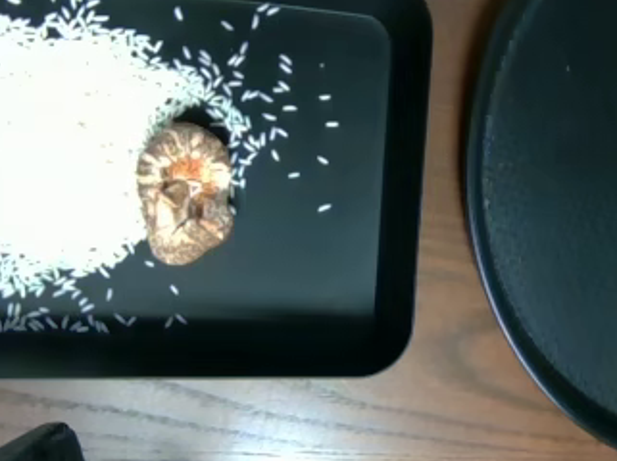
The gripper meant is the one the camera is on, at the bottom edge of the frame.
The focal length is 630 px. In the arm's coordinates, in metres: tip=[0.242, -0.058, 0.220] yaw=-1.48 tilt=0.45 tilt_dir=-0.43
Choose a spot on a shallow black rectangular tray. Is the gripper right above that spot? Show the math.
Shallow black rectangular tray: pixel (298, 298)
Where the gripper would land: (272, 267)
Error right in the picture ≈ 0.014 m
Error up in the picture ≈ -0.016 m
Picture right, in the arm's axes = (cos(yaw), sin(yaw)) = (cos(-1.48), sin(-1.48)) = (0.091, -0.996)
Picture up, in the arm's axes = (-sin(yaw), cos(yaw)) = (0.996, 0.091)
Move = error right * picture right + error up * picture up = 0.014 * (0.091, -0.996) + (-0.016) * (0.996, 0.091) = (-0.015, -0.015) m
New position = tip + move = (0.242, -0.058) + (-0.015, -0.015) = (0.227, -0.073) m
Length of the move = sqrt((-0.015)^2 + (-0.015)^2) = 0.021 m
Lined up (within 0.02 m)? 0.021 >= 0.02, so no
